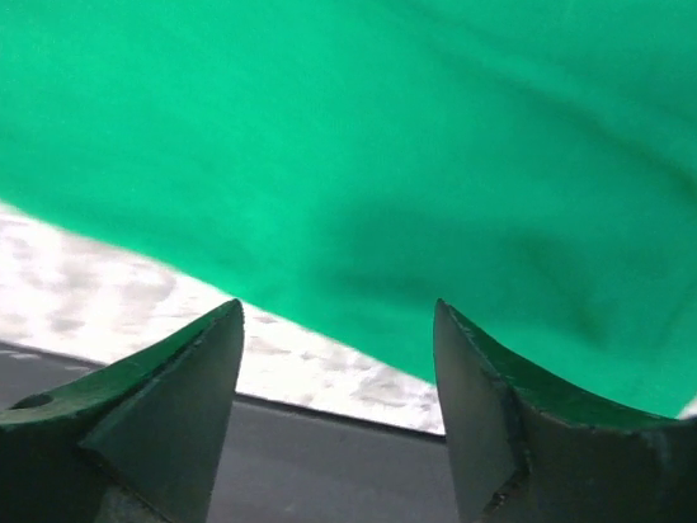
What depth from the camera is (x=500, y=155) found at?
0.162 m

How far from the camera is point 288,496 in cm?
25.0

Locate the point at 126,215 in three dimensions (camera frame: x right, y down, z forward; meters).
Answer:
(-0.088, -0.018, 0.196)

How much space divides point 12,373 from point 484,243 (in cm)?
23.4

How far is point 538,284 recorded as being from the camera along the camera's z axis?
179 millimetres

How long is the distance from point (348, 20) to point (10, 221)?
0.162m

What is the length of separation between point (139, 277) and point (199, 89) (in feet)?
0.279

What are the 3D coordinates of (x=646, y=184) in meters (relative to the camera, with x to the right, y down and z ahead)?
(0.096, -0.025, 0.158)

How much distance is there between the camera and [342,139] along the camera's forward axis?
0.169 metres

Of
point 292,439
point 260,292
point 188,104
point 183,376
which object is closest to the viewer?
point 183,376

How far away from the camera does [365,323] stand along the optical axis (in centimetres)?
19.9

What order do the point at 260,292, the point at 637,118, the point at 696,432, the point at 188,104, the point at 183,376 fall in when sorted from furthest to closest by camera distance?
the point at 260,292 > the point at 188,104 > the point at 637,118 > the point at 183,376 > the point at 696,432

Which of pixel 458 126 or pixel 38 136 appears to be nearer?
pixel 458 126

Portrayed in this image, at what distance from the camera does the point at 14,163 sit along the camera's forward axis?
19.4 cm

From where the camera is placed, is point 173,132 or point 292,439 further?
point 292,439

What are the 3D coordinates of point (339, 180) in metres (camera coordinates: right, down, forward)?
(-0.003, -0.028, 0.175)

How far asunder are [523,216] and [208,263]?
0.396 feet

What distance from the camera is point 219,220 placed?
0.190 meters

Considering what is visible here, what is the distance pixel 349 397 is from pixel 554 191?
12.1 cm

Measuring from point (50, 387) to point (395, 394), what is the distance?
0.169 meters

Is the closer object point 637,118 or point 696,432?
point 696,432

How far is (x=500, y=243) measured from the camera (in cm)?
17.5

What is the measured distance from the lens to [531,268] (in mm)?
177
